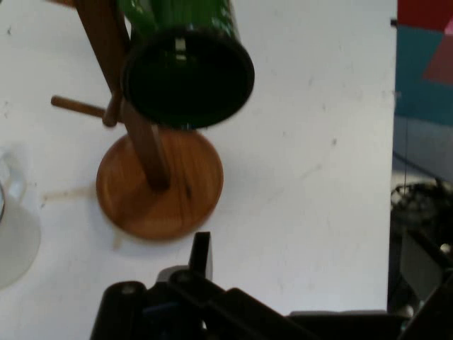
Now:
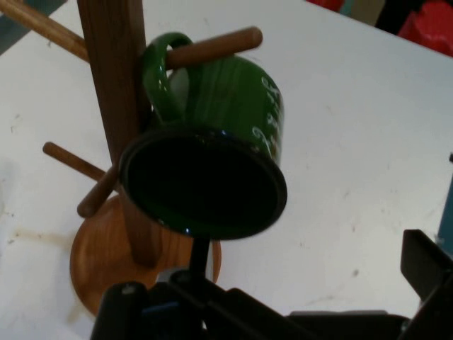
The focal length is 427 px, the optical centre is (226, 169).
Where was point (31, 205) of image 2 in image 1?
[48, 172]
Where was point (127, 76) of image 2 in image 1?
[104, 8]
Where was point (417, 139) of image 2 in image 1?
[358, 17]
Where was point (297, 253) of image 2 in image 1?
[283, 142]
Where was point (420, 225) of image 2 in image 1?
[378, 88]
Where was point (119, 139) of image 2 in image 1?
[111, 68]
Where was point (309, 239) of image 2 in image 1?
[289, 128]
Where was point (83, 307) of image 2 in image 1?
[123, 233]
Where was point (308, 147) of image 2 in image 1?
[267, 53]
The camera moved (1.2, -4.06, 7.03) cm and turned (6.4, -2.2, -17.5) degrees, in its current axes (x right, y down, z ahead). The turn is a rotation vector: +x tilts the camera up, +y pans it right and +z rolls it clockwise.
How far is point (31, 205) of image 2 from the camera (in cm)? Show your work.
In image 1: (48, 172)
Lens distortion: small
With the camera's turn undone = (48, 172) rotated by (-6.4, 2.2, 17.5) degrees = (67, 168)
Shift in y = 168 - 205 = -37 px
Pixels from centre = 168 - 169 = -1 px
Depth = (focal length * move down - pixels from centre * move ahead) / shift = (427 * (-4.06) - (-1) * 7.03) / (-37) = (-1733.62 - (-7.03)) / (-37) = -1726.59 / (-37) = 46.7 cm
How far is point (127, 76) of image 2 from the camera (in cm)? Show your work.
In image 1: (104, 8)
Lens distortion: small
With the camera's turn undone = (104, 8) rotated by (-6.4, 2.2, 17.5) degrees = (170, 36)
Shift in x = 170 - 127 = 43 px
Pixels from centre = 170 - 226 = -56 px
Depth = (focal length * move right - pixels from centre * move ahead) / shift = (427 * 1.2 - (-56) * 7.03) / 43 = (512.4 - (-393.68)) / 43 = 906.08 / 43 = 21.1 cm
